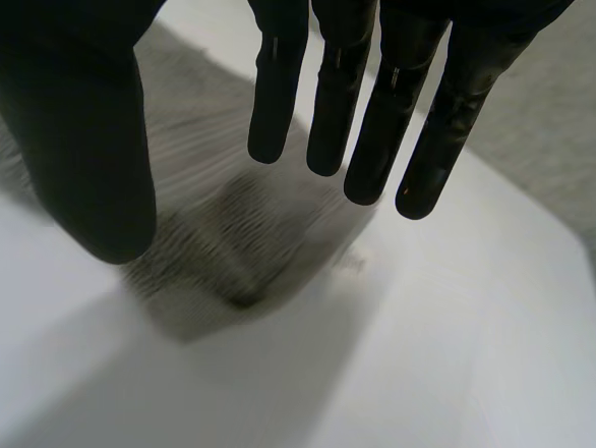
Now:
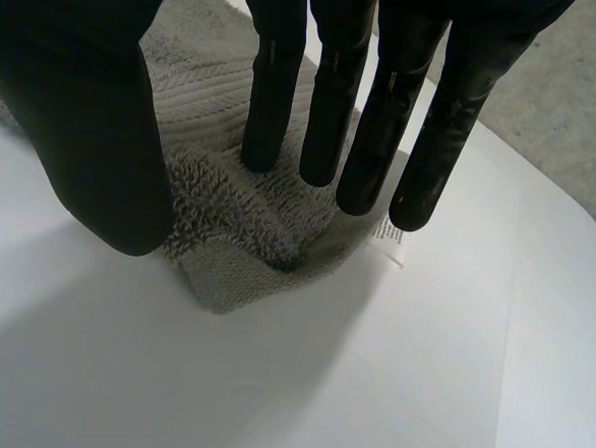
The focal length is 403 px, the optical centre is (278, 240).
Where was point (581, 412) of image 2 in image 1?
[545, 436]
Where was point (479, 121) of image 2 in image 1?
[464, 147]
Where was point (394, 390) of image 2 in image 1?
[357, 424]
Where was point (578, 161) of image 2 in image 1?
[560, 183]
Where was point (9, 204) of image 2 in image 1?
[18, 277]
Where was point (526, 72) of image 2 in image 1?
[506, 101]
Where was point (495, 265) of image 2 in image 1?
[467, 296]
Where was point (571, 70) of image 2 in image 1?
[547, 98]
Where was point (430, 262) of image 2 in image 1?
[400, 299]
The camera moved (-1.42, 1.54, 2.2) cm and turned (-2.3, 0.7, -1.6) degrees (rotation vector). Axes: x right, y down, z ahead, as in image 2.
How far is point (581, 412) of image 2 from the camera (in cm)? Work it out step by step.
Same point in image 1: (545, 436)
Lens distortion: small
Corrected for the turn = (545, 436) rotated by (2.3, -0.7, 1.6) degrees = (528, 422)
Parallax in x = 528 - 581 = -53 px
Pixels from centre = 528 - 278 = 250 px
Depth = (focal length * move right - pixels from centre * move ahead) / parallax = (403 * (-1.42) - 250 * 2.2) / (-53) = (-572.26 - 550) / (-53) = -1122.26 / (-53) = 21.2 cm
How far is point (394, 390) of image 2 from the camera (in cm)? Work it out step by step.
Same point in image 1: (357, 424)
Lens distortion: small
Corrected for the turn = (357, 424) rotated by (2.3, -0.7, 1.6) degrees = (346, 406)
Parallax in x = 346 - 394 = -48 px
Pixels from centre = 346 - 278 = 68 px
Depth = (focal length * move right - pixels from centre * move ahead) / parallax = (403 * (-1.42) - 68 * 2.2) / (-48) = (-572.26 - 149.6) / (-48) = -721.86 / (-48) = 15.0 cm
